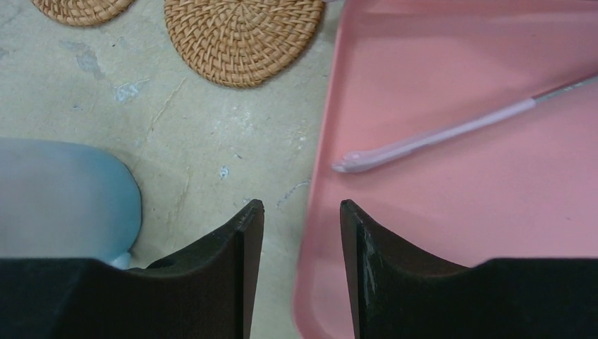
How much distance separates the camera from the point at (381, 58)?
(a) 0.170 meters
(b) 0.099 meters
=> (a) 0.170 meters
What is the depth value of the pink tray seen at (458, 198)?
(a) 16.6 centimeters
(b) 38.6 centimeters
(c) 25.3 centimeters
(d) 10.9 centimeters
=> (a) 16.6 centimeters
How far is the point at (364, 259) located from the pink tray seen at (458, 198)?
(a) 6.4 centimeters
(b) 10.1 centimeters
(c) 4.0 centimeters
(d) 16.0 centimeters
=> (b) 10.1 centimeters
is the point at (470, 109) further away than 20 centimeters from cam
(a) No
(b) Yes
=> (a) No
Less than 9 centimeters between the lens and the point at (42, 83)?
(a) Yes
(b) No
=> (b) No
